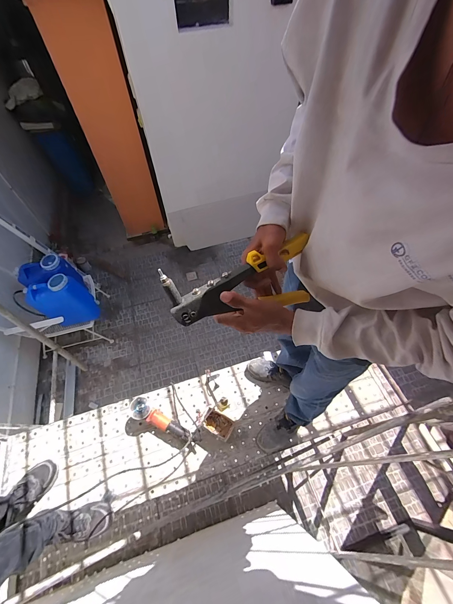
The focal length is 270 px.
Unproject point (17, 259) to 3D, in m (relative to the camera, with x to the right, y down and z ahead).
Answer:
(-1.719, -0.346, 2.180)

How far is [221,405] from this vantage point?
119.2cm

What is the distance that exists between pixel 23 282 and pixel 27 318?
0.278 m

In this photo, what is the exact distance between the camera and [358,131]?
0.768 ft

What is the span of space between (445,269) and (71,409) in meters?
2.397

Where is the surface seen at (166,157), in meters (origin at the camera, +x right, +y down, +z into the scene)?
(-0.477, -1.138, 2.093)

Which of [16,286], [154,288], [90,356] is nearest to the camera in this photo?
[16,286]

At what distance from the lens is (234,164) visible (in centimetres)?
229.9

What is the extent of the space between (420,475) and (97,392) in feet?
7.763

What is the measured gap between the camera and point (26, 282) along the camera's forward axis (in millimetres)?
1844

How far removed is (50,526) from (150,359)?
1337mm

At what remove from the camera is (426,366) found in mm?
368

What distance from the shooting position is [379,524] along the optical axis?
163.1 centimetres

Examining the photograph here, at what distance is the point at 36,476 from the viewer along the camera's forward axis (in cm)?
102.9

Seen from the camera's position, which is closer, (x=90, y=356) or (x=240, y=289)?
(x=90, y=356)

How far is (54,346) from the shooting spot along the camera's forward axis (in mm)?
1796

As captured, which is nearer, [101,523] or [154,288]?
[101,523]

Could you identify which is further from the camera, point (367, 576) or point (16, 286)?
point (16, 286)

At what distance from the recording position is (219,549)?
3.641 feet

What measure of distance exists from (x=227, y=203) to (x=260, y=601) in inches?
101.43

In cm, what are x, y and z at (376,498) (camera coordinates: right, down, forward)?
(96.8, 126.5, 170.9)

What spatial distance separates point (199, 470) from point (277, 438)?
34.7 cm

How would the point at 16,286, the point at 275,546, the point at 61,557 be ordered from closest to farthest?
the point at 275,546 → the point at 61,557 → the point at 16,286
